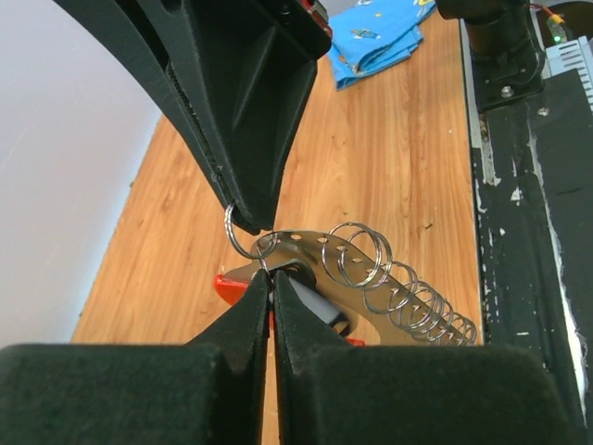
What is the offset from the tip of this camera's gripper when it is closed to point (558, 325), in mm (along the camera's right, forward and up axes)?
(233, 202, -68)

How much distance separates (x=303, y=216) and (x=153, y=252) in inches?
12.59

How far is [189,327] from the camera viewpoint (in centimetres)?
57.9

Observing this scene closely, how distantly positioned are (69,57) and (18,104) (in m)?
0.177

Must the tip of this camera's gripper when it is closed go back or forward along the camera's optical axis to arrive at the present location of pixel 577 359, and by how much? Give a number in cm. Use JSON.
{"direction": "forward", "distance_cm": 18.3}

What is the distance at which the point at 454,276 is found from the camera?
16.49 inches

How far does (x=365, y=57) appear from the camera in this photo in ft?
2.114

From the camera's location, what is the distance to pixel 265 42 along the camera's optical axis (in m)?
0.154

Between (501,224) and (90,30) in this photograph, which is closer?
(90,30)

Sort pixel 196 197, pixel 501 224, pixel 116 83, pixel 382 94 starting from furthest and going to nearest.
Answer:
pixel 116 83 → pixel 196 197 → pixel 382 94 → pixel 501 224

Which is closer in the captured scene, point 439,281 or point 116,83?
point 439,281

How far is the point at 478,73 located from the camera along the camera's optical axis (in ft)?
1.720

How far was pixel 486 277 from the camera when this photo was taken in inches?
15.80

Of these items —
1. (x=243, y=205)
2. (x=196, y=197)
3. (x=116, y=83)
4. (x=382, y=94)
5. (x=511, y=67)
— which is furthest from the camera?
(x=116, y=83)

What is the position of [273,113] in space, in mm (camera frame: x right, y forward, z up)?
(-9, 158, 43)

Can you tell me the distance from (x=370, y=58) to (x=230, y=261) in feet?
1.279

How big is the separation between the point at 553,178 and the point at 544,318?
0.145 m

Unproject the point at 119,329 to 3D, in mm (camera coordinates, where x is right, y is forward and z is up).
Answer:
(-306, 667, -184)

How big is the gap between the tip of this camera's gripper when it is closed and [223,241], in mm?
497

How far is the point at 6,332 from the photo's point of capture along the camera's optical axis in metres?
0.660

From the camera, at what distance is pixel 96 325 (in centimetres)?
70.5

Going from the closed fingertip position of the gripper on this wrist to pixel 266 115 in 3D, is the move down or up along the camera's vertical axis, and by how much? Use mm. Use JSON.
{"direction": "up", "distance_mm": 61}

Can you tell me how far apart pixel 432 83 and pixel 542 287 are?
0.321m

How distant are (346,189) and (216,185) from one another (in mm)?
430

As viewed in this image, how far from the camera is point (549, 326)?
0.354 meters

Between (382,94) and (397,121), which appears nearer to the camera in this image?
(397,121)

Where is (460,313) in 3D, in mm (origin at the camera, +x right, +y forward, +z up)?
(159, 397, -89)
